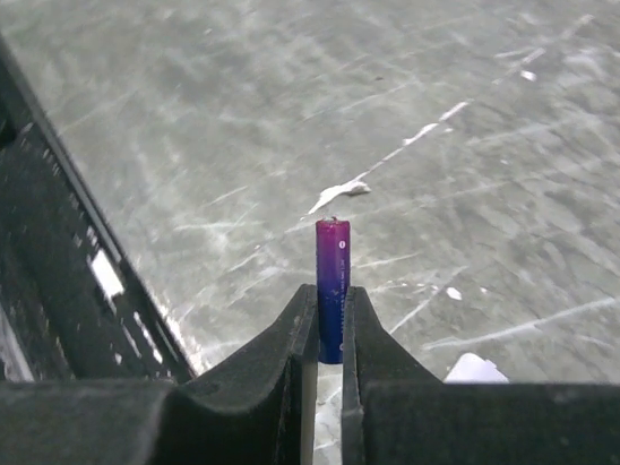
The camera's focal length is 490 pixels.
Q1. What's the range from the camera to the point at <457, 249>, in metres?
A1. The depth is 0.259 metres.

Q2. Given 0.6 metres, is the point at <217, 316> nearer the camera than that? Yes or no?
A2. yes

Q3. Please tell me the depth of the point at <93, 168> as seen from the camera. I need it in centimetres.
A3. I'd estimate 31.3 centimetres.

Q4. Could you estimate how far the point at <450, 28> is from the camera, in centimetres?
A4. That's 30.4 centimetres.

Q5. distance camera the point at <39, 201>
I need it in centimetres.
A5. Roughly 30.8 centimetres.

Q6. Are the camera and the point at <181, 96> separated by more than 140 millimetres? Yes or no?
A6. yes

